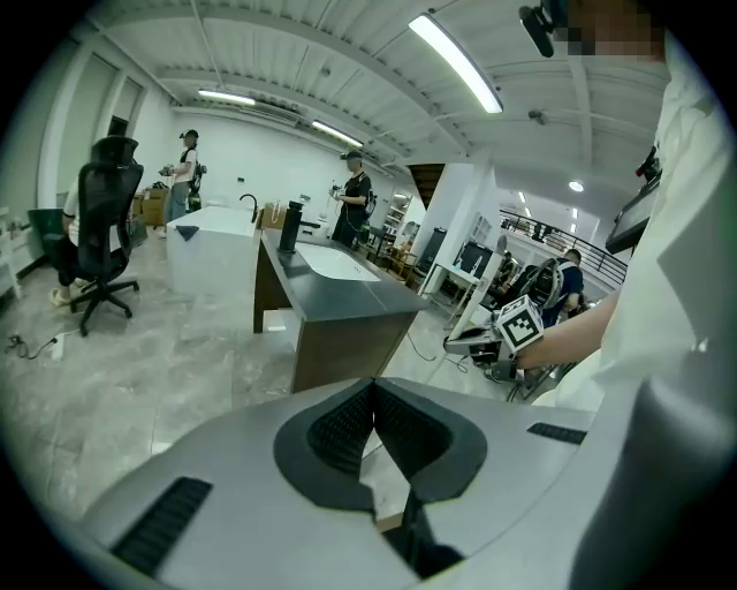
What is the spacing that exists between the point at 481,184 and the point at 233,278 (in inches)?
137.16

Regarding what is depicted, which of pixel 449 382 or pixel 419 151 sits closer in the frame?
pixel 449 382

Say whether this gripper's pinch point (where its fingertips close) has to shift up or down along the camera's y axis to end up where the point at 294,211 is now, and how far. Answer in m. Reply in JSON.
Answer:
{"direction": "up", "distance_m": 0.337}

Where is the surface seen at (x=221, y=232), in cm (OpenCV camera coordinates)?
(-112.4, -47.8, 105.9)

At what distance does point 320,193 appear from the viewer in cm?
417.0

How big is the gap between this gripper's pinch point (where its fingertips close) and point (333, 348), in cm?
40.2

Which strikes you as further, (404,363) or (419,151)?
(419,151)

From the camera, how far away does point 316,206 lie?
14.102ft

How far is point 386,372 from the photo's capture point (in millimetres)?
1224

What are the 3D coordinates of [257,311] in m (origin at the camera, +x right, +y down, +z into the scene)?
(-0.742, 0.113, 1.046)

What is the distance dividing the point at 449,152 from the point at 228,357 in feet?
13.768

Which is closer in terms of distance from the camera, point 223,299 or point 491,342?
point 491,342

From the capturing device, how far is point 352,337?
0.507 meters

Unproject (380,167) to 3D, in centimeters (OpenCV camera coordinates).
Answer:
(32.1, -353.4, 422.3)

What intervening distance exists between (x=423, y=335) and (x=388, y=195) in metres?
4.707

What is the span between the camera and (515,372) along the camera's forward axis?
26.9 centimetres

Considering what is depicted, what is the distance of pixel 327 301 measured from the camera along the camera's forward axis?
1.272 ft

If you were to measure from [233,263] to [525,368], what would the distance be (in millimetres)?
1773

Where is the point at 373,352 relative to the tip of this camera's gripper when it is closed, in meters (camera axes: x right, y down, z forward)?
(0.010, 0.164, 0.533)

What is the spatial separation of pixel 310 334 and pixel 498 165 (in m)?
3.729

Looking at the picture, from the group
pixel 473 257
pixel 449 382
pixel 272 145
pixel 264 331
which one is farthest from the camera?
pixel 272 145

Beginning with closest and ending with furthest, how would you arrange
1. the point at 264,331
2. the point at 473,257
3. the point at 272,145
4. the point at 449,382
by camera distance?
the point at 264,331
the point at 449,382
the point at 473,257
the point at 272,145

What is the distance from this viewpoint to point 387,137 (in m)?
2.912

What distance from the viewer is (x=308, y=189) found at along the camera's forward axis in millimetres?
3974

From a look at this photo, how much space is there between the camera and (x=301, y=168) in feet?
11.893

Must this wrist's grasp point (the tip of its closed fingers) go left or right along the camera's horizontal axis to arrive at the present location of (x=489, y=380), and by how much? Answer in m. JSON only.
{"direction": "right", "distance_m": 1.269}

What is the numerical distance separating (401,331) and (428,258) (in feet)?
9.336
